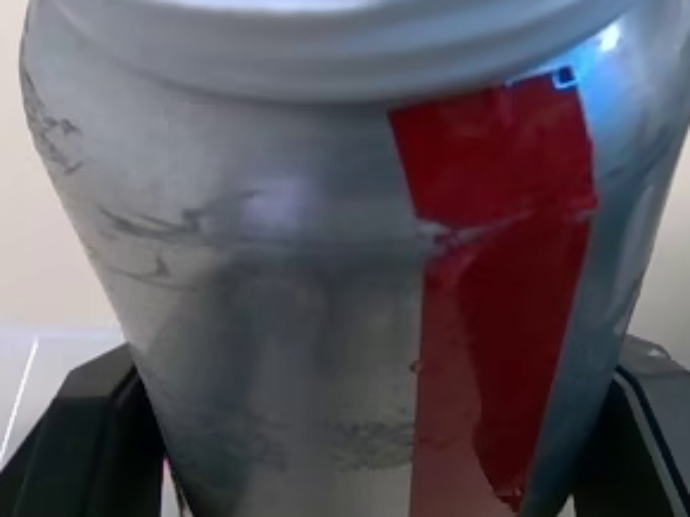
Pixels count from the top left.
Q1. Find the depth of pixel (546, 181).
A1. Looks like 0.070 meters.

Q2. How far would I have to move to get from pixel (399, 1) to pixel (603, 105) in a straight line?
A2. roughly 0.019 meters

Q3. Could you estimate how far pixel (32, 67) is from the camera?
A3. Pixel (32, 67) sits about 0.076 meters away.

Q4. how far away is pixel (603, 105) from the camera in this shot
A4. Depth: 0.070 meters.

Q5. What depth does the camera see pixel (399, 1) at?
A5. About 0.059 meters from the camera.

